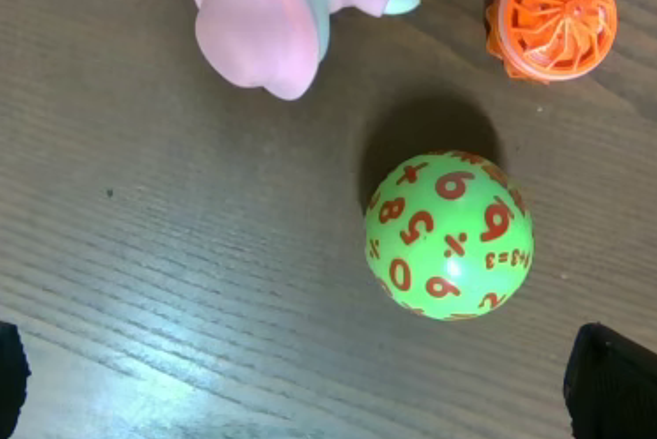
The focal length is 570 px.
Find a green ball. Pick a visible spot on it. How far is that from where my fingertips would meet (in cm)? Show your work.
Where the fingertips would meet: at (278, 354), depth ≈ 9.5 cm
Green ball: at (448, 221), depth ≈ 20.2 cm
Forward = object depth − fingertip depth = 20.2 − 9.5 = 10.7 cm
Right of the fingertips ≈ 5.9 cm
Down from the fingertips ≈ -0.9 cm
Distance = √(forward² + right² + down²) = √(10.7² + 5.9² + (-0.9)²) = 12.3 cm
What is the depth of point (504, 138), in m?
0.268
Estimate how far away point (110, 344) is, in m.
0.259
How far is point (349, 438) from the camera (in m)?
0.264
